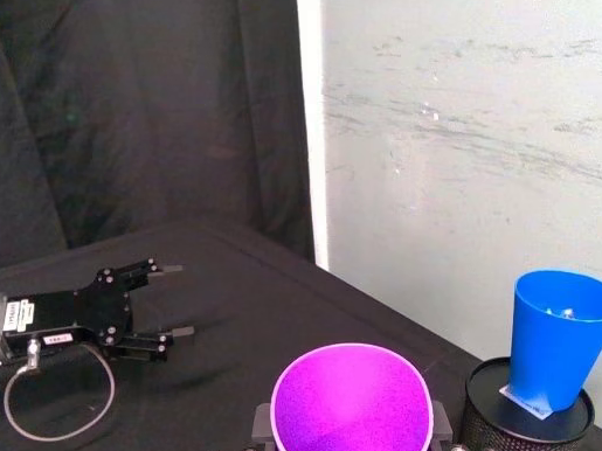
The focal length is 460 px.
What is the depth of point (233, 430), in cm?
42.9
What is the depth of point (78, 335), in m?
0.40
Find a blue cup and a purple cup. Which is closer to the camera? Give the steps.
Blue cup: at (554, 335), depth ≈ 27.7 cm
Purple cup: at (352, 415), depth ≈ 17.3 cm
Comparison: 17.3 < 27.7
Closer to the camera: purple cup
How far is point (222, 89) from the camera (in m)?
0.84
